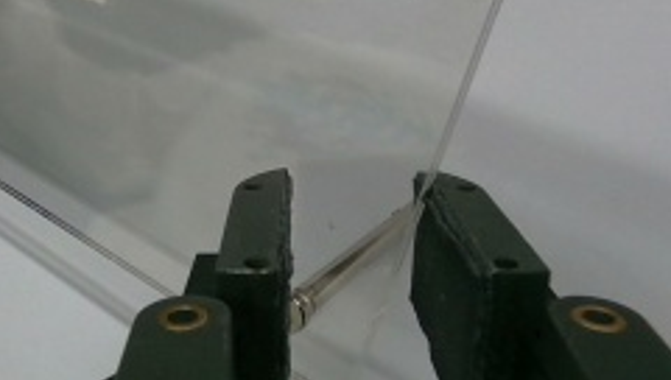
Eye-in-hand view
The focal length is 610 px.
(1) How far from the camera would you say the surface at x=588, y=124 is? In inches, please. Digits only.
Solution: 7.1
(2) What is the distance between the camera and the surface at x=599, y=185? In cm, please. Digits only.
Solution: 16.8
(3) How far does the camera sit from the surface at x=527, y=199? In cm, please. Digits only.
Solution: 16.7
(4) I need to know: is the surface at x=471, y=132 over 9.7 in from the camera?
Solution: Nope.
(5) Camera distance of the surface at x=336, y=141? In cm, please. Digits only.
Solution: 18.5
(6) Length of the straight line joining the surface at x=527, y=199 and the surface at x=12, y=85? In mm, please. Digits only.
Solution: 184
